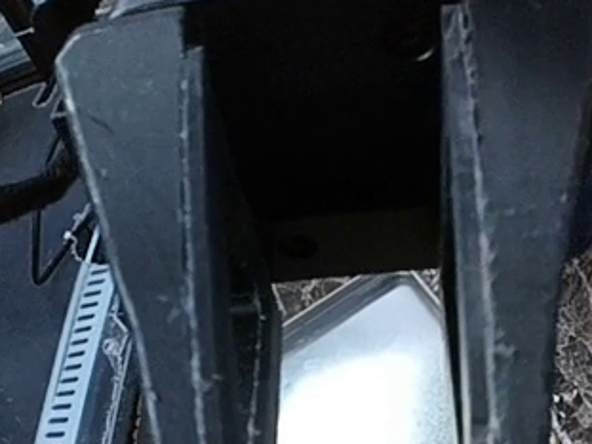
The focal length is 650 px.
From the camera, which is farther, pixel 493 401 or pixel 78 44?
pixel 78 44

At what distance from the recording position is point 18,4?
688 millimetres

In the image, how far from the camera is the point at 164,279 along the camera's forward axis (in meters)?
0.073

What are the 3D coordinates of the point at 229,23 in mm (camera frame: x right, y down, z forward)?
(-10, -29, 92)

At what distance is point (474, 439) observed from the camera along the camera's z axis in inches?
2.45

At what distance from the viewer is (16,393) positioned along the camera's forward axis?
46.1cm

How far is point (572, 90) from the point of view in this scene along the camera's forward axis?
0.075 metres

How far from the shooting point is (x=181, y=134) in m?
0.080

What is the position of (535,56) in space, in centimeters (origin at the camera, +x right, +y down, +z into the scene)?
(2.9, -2.2, 7.7)

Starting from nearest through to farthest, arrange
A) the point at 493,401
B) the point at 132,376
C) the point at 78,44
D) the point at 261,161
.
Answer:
the point at 493,401, the point at 78,44, the point at 261,161, the point at 132,376

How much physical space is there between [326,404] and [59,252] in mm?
291

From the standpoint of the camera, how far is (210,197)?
0.080 meters

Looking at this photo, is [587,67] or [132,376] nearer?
[587,67]

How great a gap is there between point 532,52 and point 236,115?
0.157 feet

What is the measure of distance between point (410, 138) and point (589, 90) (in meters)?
0.037

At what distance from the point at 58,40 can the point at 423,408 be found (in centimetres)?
30.4

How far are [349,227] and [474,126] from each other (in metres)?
0.053

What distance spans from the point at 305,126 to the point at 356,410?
29.1 centimetres

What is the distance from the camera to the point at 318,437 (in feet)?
1.192

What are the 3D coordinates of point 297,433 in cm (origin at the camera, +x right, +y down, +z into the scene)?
(0.0, 12.4, 37.0)

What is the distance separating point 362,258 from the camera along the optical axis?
13.1 cm

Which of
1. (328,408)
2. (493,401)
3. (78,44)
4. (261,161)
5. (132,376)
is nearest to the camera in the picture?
(493,401)
